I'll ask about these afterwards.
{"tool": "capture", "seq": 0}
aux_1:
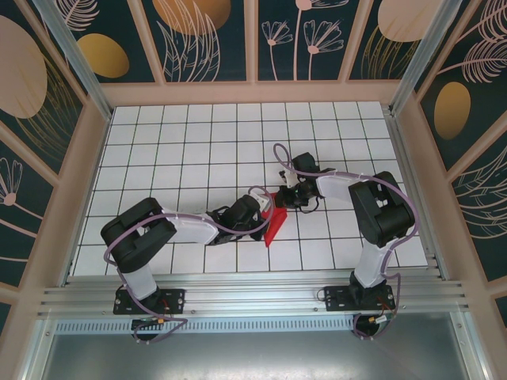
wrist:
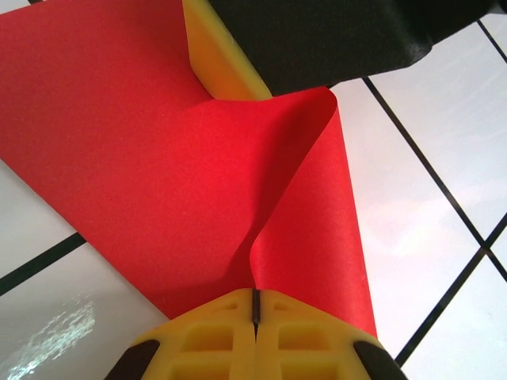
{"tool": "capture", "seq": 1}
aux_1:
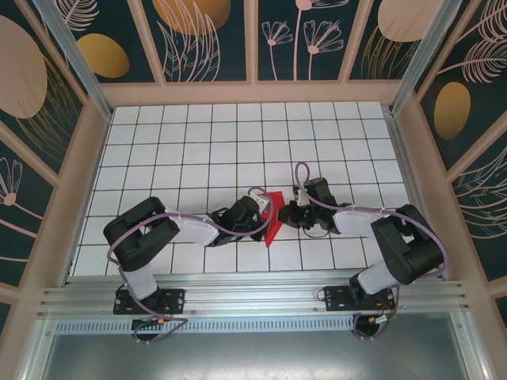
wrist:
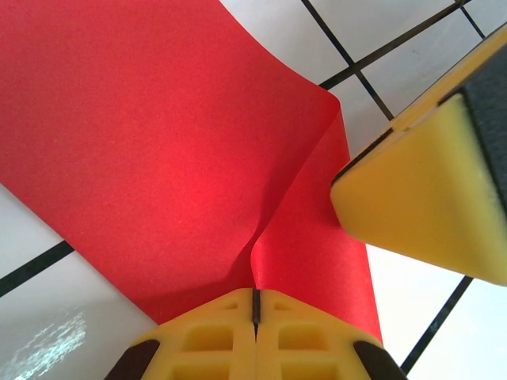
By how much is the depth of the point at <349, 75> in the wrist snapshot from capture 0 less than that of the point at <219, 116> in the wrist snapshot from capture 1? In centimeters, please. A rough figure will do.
4 centimeters

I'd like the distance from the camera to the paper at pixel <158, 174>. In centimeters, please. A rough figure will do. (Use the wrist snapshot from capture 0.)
10 centimeters

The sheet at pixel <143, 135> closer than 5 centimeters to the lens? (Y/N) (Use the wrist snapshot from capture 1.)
N

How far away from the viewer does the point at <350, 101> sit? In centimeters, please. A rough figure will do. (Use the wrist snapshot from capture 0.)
13 centimeters

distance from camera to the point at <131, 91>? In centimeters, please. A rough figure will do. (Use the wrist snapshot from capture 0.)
10 centimeters

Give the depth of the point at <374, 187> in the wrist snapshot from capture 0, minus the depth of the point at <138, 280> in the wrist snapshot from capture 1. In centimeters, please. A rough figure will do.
4 centimeters

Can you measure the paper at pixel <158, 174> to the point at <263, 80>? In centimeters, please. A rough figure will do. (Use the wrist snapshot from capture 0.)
4 centimeters

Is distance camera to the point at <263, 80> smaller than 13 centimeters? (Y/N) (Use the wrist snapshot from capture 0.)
Y

